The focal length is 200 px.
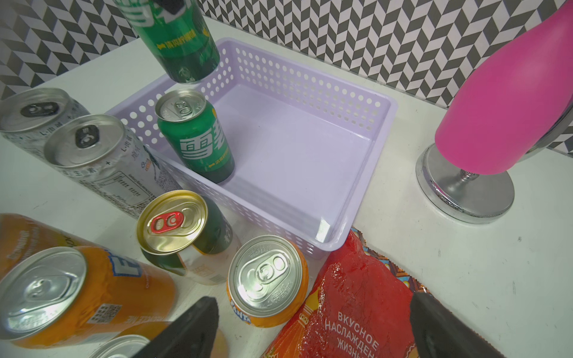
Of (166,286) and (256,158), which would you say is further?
(256,158)

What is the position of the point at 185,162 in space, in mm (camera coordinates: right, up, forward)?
(-146, 28, 259)

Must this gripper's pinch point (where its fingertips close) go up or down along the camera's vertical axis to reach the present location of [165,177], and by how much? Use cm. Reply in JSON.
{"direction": "up", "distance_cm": 5.9}

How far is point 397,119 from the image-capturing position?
0.406 metres

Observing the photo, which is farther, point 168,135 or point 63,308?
point 168,135

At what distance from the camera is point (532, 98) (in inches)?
6.07

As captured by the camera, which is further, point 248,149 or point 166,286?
point 248,149

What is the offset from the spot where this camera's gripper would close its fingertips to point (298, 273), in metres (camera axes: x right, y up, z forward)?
(-0.004, -0.010, 0.055)

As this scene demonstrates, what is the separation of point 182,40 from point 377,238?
303mm

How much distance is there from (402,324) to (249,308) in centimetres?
16.8

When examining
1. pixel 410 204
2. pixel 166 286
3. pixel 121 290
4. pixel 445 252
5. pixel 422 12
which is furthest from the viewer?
pixel 422 12

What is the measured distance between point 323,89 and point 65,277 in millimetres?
356

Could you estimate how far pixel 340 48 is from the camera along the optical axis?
47.4 cm

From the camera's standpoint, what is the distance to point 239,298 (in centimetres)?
13.9

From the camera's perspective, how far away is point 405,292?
0.225m

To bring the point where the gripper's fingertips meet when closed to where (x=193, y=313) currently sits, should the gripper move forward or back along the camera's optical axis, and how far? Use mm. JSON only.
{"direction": "back", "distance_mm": 19}

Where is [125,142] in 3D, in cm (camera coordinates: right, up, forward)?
(-14.3, 3.4, 16.6)

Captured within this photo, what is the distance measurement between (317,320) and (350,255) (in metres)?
0.159

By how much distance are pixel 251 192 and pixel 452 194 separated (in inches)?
11.94

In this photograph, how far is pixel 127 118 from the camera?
0.283 metres

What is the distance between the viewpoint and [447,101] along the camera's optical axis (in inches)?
17.32

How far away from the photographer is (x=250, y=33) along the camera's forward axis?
556 millimetres

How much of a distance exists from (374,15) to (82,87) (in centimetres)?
59.6

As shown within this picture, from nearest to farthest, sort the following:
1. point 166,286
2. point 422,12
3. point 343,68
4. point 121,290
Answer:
point 121,290 < point 166,286 < point 422,12 < point 343,68

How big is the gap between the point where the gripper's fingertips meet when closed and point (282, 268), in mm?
58

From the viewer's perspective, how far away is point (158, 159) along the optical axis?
0.243 metres

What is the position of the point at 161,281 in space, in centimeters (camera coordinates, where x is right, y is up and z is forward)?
(-14.2, -9.3, 20.7)
